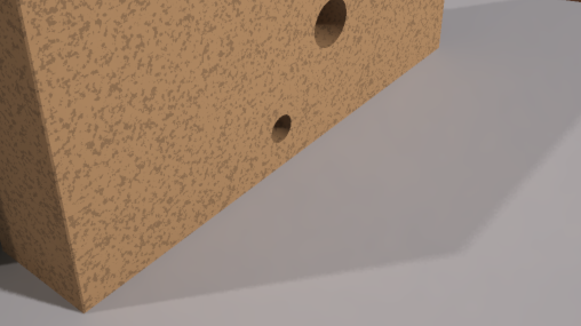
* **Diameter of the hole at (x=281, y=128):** 1.1 centimetres
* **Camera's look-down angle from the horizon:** 38 degrees
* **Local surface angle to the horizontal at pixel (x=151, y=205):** 90 degrees
